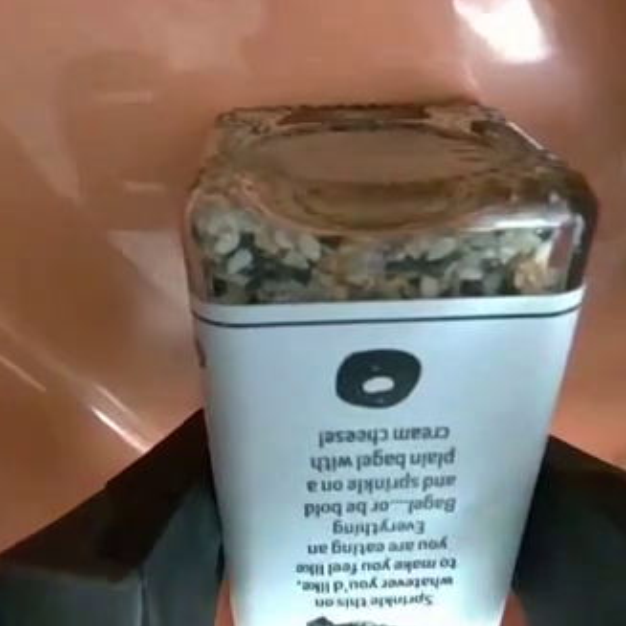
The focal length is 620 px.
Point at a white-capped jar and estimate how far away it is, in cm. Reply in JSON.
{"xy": [391, 223], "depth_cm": 6.2}
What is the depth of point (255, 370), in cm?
6.8
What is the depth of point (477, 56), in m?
0.089
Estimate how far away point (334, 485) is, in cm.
7.6
